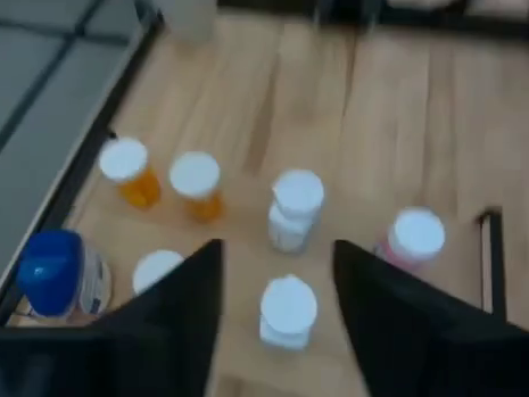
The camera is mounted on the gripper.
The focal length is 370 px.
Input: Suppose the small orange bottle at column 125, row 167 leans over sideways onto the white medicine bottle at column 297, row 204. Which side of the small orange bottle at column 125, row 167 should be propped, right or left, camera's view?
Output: Right.
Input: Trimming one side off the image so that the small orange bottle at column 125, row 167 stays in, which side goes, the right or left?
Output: Right.
